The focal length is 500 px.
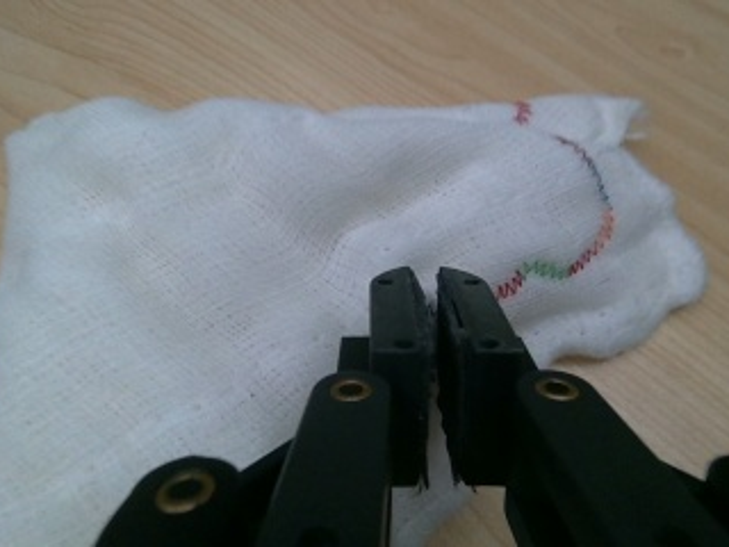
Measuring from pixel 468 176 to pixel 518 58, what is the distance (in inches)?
3.67

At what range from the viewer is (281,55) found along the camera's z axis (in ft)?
0.61

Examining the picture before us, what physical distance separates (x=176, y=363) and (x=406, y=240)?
2.21 inches

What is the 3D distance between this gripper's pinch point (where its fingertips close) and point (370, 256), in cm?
1.7

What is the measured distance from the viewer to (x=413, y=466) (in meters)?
0.08

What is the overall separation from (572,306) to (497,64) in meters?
0.11

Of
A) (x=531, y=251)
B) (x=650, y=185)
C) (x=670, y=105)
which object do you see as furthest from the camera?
(x=670, y=105)

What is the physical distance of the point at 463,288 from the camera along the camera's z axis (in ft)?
0.30

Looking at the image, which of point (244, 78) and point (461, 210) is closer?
point (461, 210)

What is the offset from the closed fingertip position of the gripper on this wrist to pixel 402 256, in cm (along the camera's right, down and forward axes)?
(-0.5, -1.0, 0.3)

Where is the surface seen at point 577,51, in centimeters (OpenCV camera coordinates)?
(8.4, -8.7, 19.0)

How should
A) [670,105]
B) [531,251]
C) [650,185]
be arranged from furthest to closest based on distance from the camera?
1. [670,105]
2. [650,185]
3. [531,251]

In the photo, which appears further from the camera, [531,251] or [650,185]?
[650,185]

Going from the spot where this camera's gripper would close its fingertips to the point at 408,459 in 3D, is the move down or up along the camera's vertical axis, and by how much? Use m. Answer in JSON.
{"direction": "down", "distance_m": 0.022}

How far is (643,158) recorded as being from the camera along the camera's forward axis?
165mm

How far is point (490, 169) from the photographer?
0.12 m

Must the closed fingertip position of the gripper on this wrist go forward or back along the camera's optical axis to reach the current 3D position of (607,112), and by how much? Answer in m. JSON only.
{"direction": "forward", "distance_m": 0.047}

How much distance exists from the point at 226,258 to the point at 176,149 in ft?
0.10

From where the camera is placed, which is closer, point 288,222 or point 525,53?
point 288,222

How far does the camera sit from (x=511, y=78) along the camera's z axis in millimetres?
182

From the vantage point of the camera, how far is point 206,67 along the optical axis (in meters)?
0.18

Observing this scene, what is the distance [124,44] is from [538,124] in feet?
0.50

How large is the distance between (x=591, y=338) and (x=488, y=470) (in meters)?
0.06

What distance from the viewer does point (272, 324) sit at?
10.6 centimetres

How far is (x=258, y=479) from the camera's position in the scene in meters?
0.06

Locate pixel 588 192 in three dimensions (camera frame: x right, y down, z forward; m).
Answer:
(0.058, -0.021, 0.125)

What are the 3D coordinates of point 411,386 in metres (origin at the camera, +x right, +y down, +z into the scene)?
(0.007, 0.017, 0.075)
